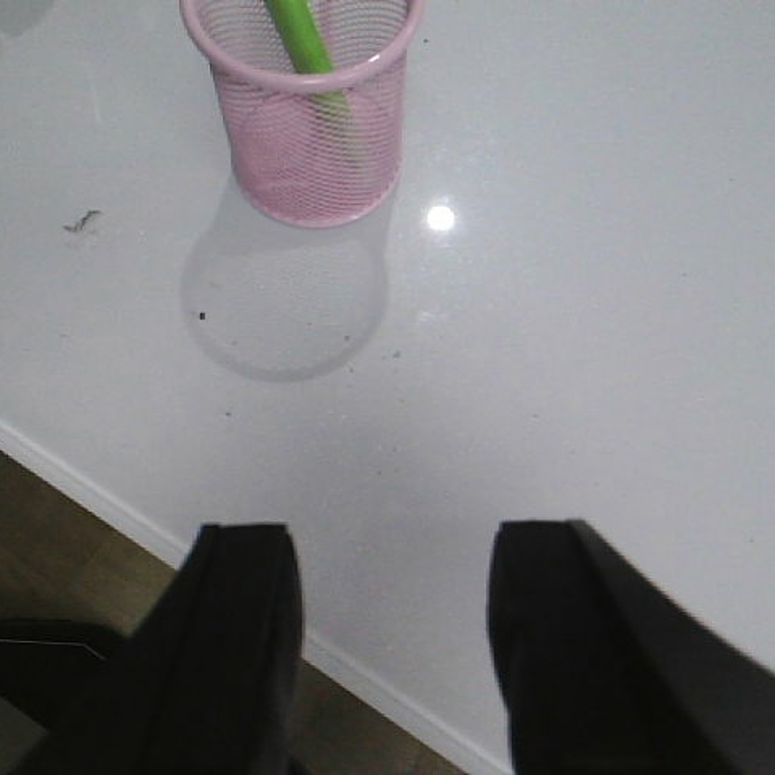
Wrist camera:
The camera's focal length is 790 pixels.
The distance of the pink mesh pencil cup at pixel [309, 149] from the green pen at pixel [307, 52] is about 4 centimeters.
